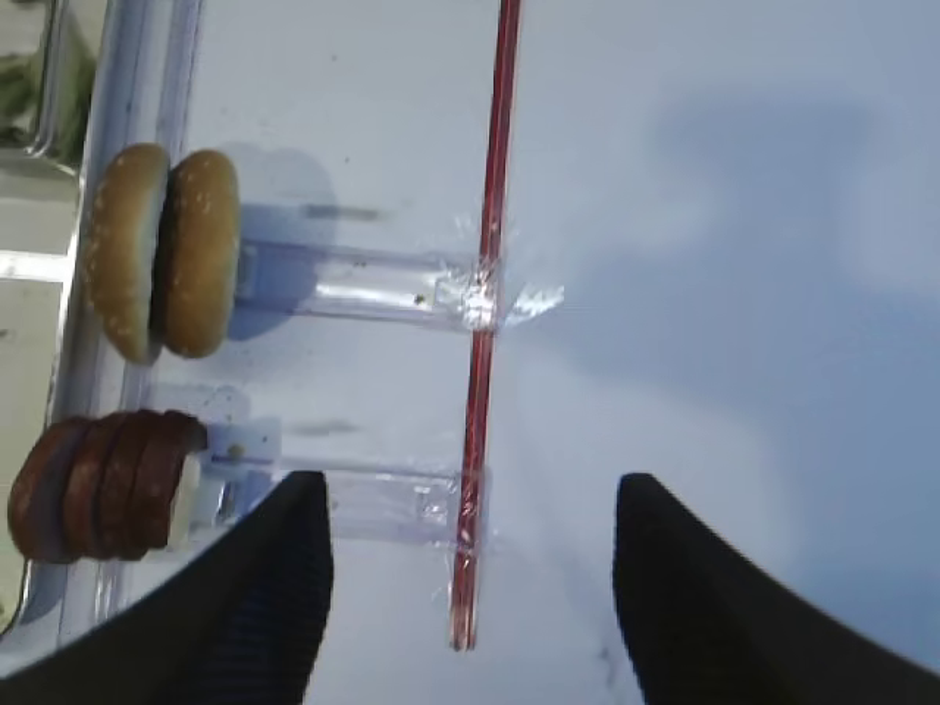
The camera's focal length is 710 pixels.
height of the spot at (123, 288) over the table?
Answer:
90 mm
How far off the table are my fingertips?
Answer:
234 mm
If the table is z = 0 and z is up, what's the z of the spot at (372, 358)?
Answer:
0 mm
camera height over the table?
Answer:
356 mm
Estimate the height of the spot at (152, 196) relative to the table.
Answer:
91 mm
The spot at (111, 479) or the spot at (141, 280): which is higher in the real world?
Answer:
the spot at (141, 280)
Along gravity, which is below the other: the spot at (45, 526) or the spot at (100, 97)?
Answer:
the spot at (100, 97)
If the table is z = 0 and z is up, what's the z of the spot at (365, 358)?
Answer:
0 mm
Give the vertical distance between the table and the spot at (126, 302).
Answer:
87 mm
